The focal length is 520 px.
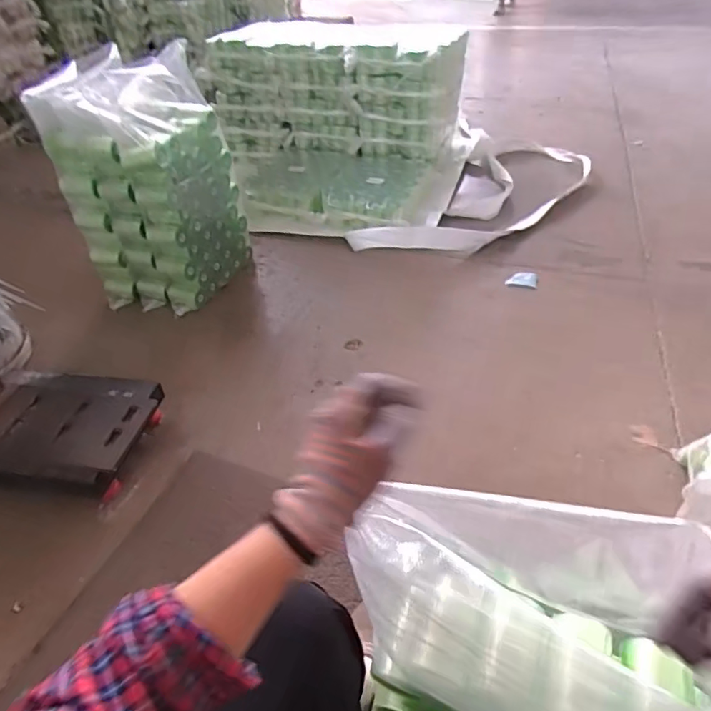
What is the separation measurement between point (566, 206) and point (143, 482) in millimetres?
1918

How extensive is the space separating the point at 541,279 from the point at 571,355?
0.32m

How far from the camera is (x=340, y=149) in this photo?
2490mm

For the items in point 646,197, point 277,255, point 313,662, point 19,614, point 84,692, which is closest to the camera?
point 84,692

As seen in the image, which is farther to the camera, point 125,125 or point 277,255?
point 277,255

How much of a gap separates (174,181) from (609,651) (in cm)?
144.9

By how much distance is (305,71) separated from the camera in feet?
7.55

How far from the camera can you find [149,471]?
1.21 metres

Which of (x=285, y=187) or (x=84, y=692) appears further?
(x=285, y=187)

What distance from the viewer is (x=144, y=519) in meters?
1.13

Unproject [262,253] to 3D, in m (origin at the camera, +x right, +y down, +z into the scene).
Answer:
(-0.360, -0.393, 2.004)

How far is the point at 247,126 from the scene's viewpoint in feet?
8.63

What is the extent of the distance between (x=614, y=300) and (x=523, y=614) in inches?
53.70

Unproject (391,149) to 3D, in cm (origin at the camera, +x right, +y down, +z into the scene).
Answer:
(17.1, -97.3, 245.7)

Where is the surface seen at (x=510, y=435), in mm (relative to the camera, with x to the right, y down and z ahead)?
(369, 190, 1239)

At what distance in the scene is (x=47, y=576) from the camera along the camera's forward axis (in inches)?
40.40

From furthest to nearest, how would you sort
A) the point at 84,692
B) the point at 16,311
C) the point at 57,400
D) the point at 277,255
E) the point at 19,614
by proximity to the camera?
the point at 277,255, the point at 16,311, the point at 57,400, the point at 19,614, the point at 84,692

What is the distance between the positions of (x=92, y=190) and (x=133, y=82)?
1.145 feet

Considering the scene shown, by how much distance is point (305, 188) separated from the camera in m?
2.18

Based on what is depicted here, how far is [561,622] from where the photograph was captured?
571 mm

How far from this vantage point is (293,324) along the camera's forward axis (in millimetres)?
1660

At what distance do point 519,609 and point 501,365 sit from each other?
1034mm

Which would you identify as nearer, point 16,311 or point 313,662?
point 313,662
